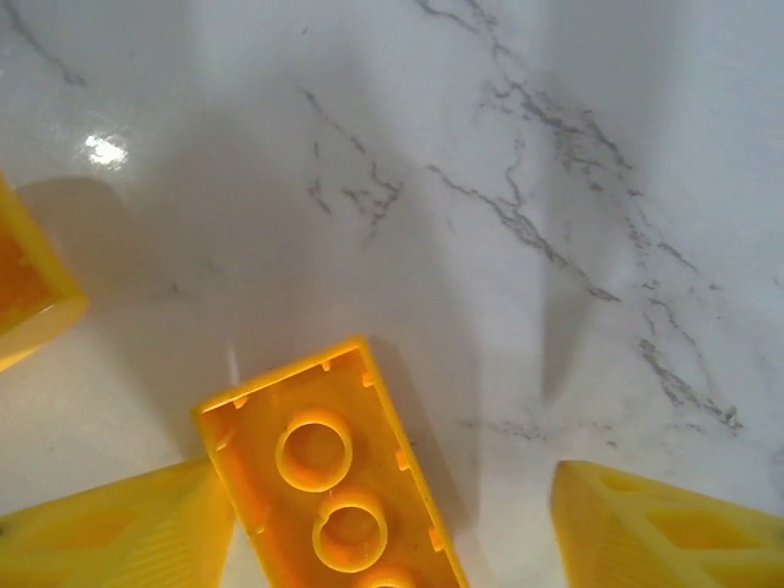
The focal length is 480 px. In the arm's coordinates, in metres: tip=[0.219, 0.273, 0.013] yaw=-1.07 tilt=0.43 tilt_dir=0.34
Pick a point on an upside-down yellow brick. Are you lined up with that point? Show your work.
Upside-down yellow brick: pixel (337, 479)
Spot straight below the gripper: (394, 484)
Gap right in the picture ≈ -0.012 m
Gap up in the picture ≈ 0.002 m
Picture right, in the arm's axes = (cos(yaw), sin(yaw)) = (cos(-1.07), sin(-1.07)) = (0.480, -0.877)
Picture up, in the arm's axes = (-sin(yaw), cos(yaw)) = (0.877, 0.480)
Move = gap right · picture right + gap up · picture up = -0.012 · (0.480, -0.877) + 0.002 · (0.877, 0.480) = (-0.004, 0.011) m
New position = tip + move = (0.219, 0.273) + (-0.004, 0.011) = (0.215, 0.284) m
Distance to move = √((-0.004)² + 0.011²) = 0.012 m
Lined up (within 0.02 m)? 0.012 < 0.02, so yes
